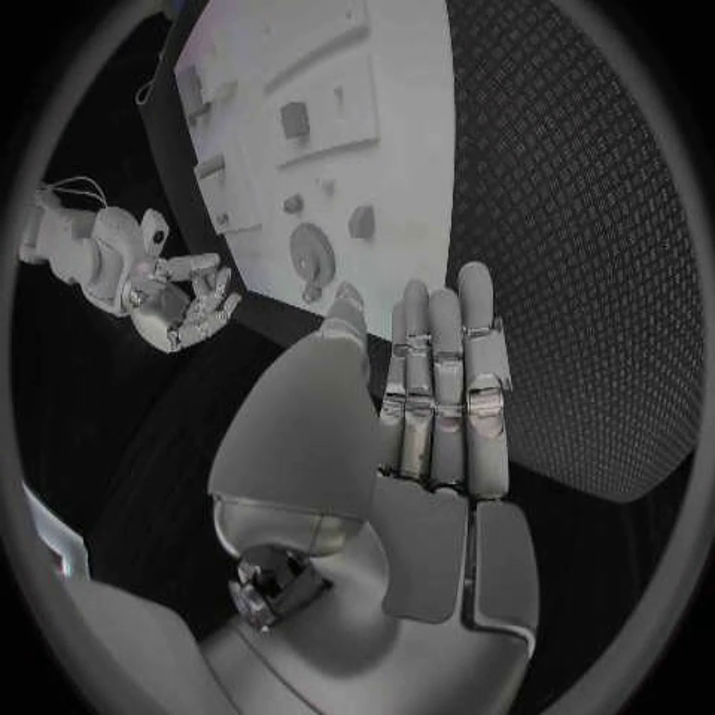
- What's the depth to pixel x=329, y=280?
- About 22.7 centimetres
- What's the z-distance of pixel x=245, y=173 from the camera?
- About 18.5 centimetres
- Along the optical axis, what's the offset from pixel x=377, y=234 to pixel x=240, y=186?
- About 2.7 centimetres
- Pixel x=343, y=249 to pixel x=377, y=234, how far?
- About 4.4 centimetres
